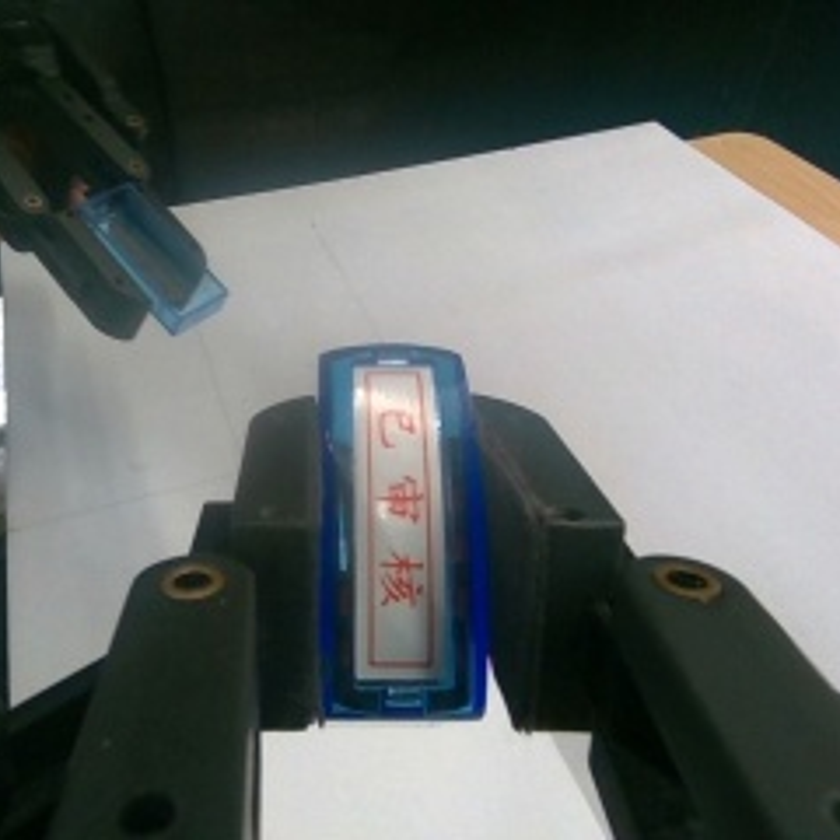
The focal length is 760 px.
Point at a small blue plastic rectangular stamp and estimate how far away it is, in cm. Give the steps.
Position in the image: (404, 498)
Edges: (401, 347), (405, 715)
Apparent span = √((405 - 401)² + (715 - 347)²) = 368 px
Real span ≈ 4.6 cm
Depth = focal length × real span / apparent span = 760 × 4.6 / 368 = 9.5 cm
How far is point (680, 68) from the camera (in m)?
1.20
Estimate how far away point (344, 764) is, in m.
0.26
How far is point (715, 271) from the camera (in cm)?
45.1
